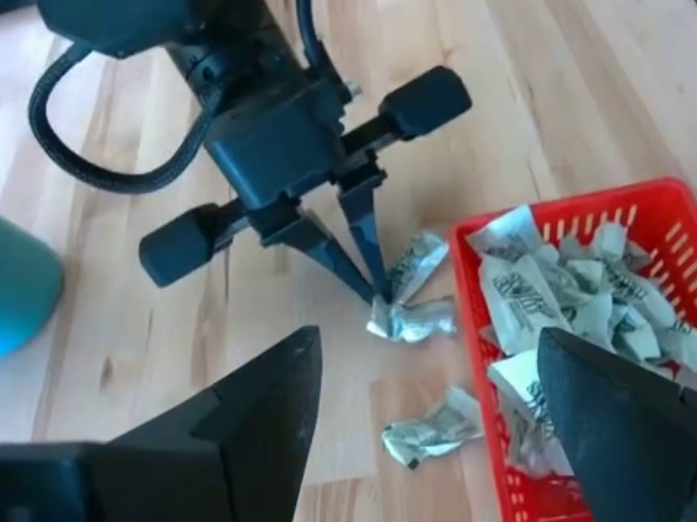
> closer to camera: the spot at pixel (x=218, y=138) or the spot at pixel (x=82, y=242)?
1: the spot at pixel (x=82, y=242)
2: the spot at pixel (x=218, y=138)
2: the spot at pixel (x=218, y=138)
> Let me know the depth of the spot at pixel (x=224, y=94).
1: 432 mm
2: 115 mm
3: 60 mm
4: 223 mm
4: 223 mm
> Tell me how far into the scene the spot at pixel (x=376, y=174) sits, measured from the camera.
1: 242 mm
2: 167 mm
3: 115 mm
1: 242 mm
